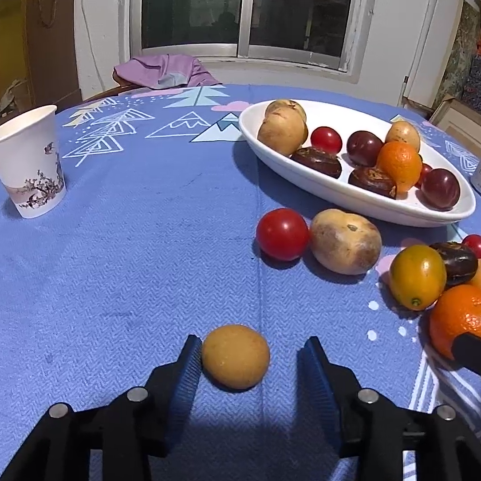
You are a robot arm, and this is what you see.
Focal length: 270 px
> Measure the width of the red tomato at (282, 229) from the image. Roughly is fine.
30 millimetres
> What's the depth of the small tan round fruit at (346, 243) in this frame? Roughly is fine.
141 millimetres
